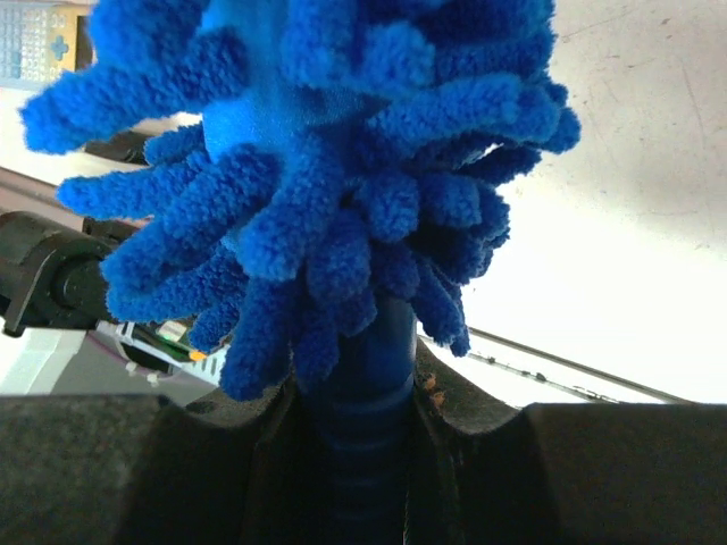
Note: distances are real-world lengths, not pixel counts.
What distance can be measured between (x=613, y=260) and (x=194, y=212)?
0.976ft

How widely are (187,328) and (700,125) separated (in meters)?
0.412

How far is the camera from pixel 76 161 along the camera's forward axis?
17.65 inches

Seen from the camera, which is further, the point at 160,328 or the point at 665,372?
the point at 160,328

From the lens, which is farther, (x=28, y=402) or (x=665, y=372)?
(x=665, y=372)

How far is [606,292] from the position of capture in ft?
0.982

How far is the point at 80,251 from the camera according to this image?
0.304 metres

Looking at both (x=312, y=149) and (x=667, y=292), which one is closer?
(x=312, y=149)

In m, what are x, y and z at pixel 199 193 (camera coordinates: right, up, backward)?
(-0.025, 0.013, -0.068)

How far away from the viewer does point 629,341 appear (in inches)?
11.73

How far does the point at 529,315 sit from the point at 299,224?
11.25 inches

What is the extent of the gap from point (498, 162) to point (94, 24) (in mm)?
71

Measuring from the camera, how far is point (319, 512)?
99 millimetres

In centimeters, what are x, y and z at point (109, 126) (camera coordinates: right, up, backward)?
(-3.5, 2.1, -6.2)

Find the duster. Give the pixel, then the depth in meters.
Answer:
(329, 170), 0.070 meters

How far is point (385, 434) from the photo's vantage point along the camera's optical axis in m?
0.093

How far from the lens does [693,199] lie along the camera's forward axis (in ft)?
0.907

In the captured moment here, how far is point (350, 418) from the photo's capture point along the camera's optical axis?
0.296 ft
